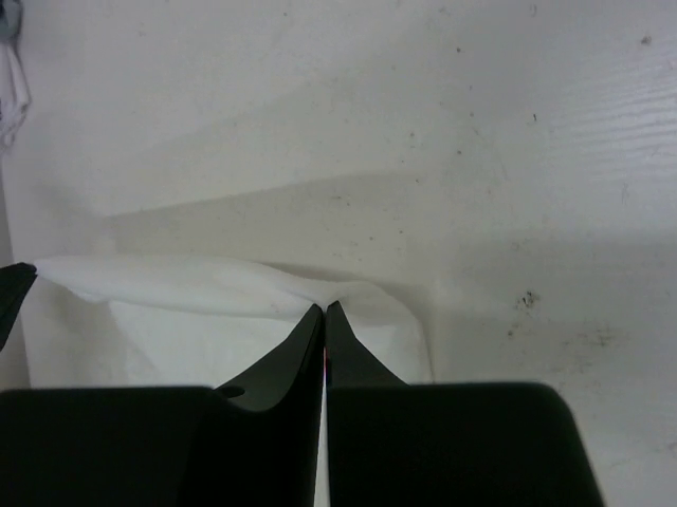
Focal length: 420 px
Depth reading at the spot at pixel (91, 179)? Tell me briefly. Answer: Somewhere near 43.4 centimetres.
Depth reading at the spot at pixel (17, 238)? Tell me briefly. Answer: Somewhere near 60.4 centimetres.
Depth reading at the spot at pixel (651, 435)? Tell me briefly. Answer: Somewhere near 16.3 centimetres.
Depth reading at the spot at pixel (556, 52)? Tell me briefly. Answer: Somewhere near 16.8 centimetres.
